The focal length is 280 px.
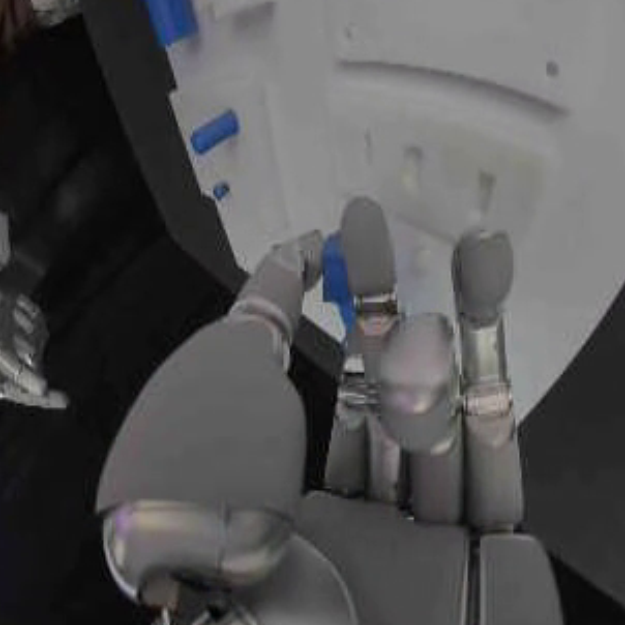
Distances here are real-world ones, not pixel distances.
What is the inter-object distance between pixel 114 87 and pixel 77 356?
839mm

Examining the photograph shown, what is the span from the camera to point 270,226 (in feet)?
0.938

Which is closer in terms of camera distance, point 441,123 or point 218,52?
point 441,123

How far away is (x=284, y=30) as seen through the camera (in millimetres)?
141

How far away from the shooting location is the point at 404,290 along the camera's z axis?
0.195 meters

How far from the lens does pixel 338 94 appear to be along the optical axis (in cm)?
14.3

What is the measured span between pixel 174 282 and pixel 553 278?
1.071 meters

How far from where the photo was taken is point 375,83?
12.8 centimetres

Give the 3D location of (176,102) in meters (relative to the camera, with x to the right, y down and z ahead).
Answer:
(-0.142, -0.179, 0.249)

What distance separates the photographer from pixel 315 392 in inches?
27.62

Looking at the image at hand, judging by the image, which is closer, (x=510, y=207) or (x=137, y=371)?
(x=510, y=207)

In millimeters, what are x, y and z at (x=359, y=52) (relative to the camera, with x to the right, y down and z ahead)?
(22, -103, 117)

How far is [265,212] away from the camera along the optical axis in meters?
0.255

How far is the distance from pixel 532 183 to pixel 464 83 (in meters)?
0.045

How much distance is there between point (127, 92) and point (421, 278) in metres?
0.512

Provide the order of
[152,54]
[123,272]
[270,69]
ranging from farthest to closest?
[123,272]
[152,54]
[270,69]

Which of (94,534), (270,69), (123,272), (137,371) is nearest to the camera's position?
(270,69)

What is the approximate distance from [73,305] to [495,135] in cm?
148.7

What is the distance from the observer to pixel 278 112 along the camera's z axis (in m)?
0.186

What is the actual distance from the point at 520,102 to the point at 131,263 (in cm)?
129.2

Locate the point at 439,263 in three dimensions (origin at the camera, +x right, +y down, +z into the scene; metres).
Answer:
(0.076, -0.024, 0.158)

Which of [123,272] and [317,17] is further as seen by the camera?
[123,272]

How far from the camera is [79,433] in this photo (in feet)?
2.272
